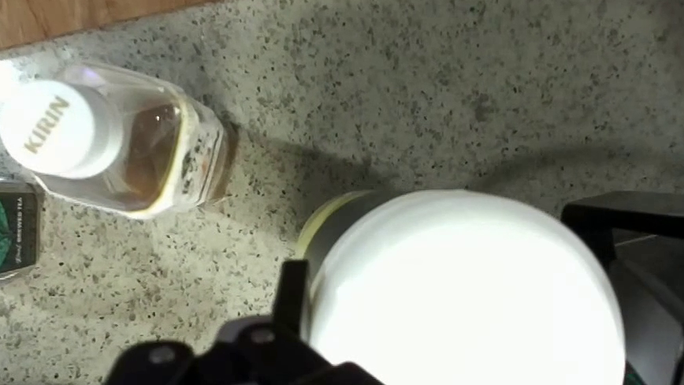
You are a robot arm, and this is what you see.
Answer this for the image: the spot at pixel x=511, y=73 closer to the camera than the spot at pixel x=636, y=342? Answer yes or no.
No
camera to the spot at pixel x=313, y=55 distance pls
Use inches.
16 inches
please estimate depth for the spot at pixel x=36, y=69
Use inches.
15 inches
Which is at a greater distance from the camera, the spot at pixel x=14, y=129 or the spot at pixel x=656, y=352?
The spot at pixel x=14, y=129
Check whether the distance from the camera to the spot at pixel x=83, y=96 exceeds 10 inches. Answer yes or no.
No
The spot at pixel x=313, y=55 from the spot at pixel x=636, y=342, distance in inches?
12 inches
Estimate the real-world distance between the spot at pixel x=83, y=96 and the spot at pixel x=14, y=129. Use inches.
1 inch
